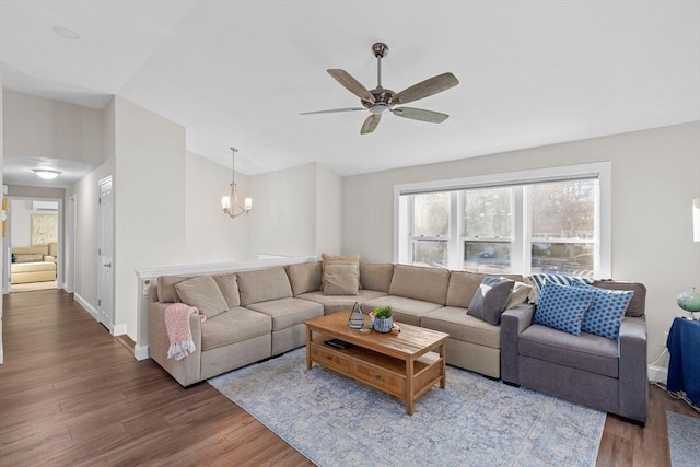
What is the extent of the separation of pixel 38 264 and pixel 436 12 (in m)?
10.0

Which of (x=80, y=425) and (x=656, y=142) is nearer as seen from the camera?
(x=80, y=425)

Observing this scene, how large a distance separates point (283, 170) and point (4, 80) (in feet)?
11.6

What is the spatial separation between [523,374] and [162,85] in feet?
15.3

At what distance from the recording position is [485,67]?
2.58 meters

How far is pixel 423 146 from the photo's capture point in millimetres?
4145

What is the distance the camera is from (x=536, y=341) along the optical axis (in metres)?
2.80

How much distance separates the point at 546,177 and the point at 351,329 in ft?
8.98

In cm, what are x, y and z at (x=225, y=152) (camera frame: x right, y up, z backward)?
(-211, 137, -558)

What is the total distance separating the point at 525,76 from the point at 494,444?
106 inches

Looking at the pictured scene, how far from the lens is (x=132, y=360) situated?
3.46 m

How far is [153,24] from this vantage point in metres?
2.76

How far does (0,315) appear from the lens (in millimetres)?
3293

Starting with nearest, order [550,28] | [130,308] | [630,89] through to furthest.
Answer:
[550,28]
[630,89]
[130,308]

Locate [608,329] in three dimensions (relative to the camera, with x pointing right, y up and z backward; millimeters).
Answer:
(2156, -802, -2738)

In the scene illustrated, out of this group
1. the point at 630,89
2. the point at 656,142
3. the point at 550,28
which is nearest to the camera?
the point at 550,28

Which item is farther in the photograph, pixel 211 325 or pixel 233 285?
pixel 233 285

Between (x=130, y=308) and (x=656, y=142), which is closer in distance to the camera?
(x=656, y=142)

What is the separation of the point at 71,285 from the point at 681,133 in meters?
9.64

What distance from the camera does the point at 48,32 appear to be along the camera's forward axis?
2.88 metres

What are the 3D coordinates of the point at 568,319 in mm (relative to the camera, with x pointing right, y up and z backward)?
(1909, -756, -2875)

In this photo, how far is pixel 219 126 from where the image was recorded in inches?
177

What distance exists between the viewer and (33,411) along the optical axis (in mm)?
2496
